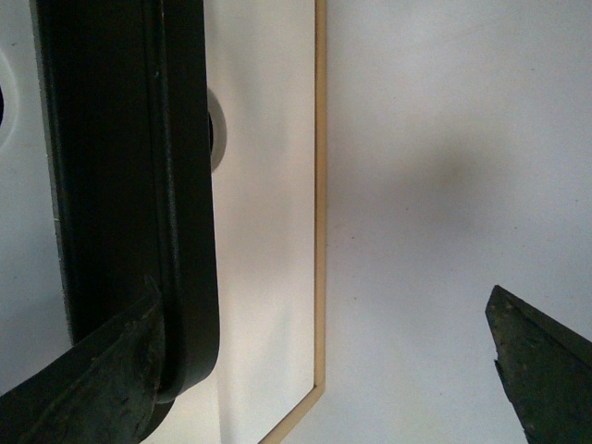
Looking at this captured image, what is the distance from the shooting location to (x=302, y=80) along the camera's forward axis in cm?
21.2

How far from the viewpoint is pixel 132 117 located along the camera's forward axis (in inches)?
3.37

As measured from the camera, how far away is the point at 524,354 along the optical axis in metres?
0.085

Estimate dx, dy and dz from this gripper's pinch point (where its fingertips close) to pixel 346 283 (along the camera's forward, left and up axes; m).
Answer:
(0.139, -0.024, -0.015)

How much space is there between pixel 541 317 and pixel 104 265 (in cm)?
10.5

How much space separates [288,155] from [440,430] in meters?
0.185

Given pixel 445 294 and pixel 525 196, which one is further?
pixel 445 294

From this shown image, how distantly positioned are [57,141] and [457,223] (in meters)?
0.186

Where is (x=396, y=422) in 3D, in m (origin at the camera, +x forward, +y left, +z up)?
(0.233, -0.064, -0.124)

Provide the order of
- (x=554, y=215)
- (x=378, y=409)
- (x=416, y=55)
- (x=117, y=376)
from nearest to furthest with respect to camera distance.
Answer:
(x=117, y=376) < (x=554, y=215) < (x=416, y=55) < (x=378, y=409)

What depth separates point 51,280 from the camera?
9.6cm

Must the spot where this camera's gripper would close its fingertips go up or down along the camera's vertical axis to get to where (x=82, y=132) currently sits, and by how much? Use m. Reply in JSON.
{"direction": "up", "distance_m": 0.044}

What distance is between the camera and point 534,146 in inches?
7.03

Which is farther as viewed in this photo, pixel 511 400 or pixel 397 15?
pixel 397 15

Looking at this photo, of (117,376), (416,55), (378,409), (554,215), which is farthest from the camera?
(378,409)

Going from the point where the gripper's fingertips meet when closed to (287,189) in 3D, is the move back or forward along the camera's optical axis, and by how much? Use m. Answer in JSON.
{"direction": "forward", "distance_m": 0.102}

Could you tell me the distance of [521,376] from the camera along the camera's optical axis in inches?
3.40

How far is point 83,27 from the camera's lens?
0.274ft

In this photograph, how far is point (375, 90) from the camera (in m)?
0.217

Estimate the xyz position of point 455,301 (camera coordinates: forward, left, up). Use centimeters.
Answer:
(20.7, -9.0, -4.2)

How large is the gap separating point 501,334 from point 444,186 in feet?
0.408

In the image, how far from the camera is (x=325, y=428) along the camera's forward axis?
0.861 ft

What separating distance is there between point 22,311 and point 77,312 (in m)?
0.012

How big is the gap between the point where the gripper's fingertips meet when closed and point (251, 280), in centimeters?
8.3

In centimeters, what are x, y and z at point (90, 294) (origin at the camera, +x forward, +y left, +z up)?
(9.3, 5.2, -1.7)

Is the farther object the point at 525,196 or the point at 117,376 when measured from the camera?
the point at 525,196

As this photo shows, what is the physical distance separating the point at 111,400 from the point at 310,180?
171 millimetres
